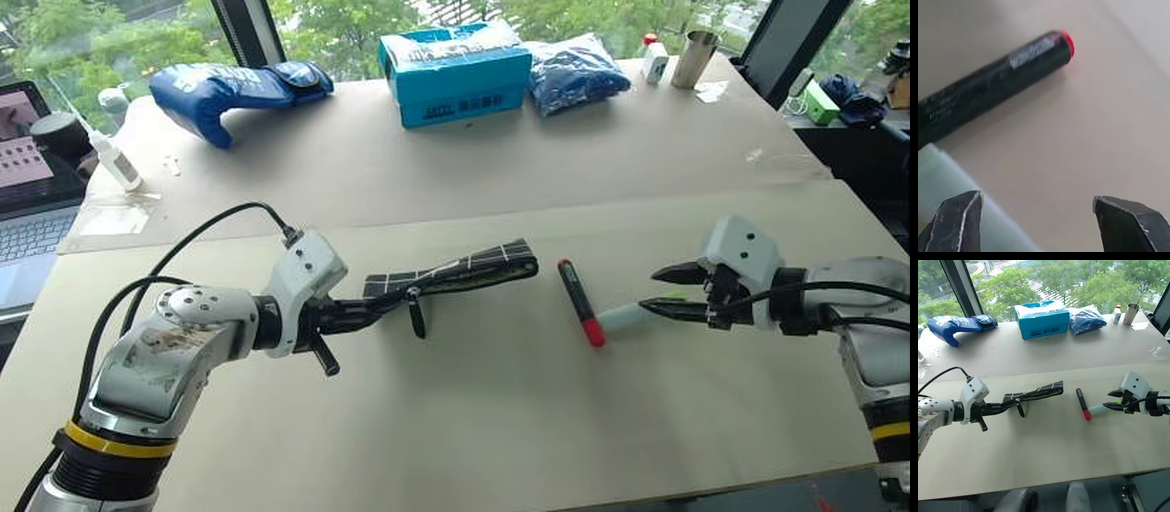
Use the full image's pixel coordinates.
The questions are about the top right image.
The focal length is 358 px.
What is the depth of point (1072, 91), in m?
0.16
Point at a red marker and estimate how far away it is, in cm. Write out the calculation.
Pixel: (953, 107)
Endpoints: (940, 91), (960, 126)
Size in the image = sqrt((960 - 940)^2 + (126 - 91)^2) = 40 px
Physical size: about 1.6 cm
Distance = focal length * physical size / size in the image = 358 * 1.6 / 40 = 14.3 cm
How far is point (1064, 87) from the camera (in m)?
0.16
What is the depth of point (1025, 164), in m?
0.14
